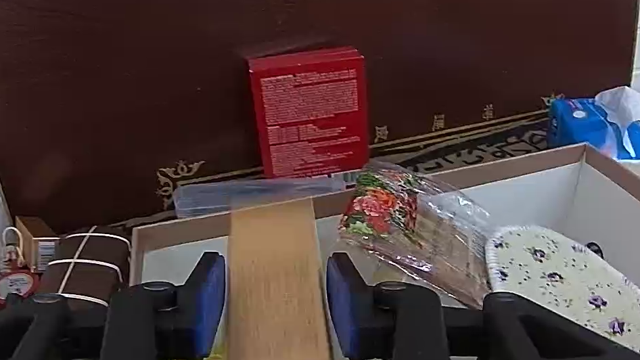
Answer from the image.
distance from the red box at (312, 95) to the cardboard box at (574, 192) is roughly 21 centimeters
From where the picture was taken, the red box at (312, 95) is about 40 centimeters away.
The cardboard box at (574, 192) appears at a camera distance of 29 centimeters.
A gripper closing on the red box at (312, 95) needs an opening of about 9 centimeters.
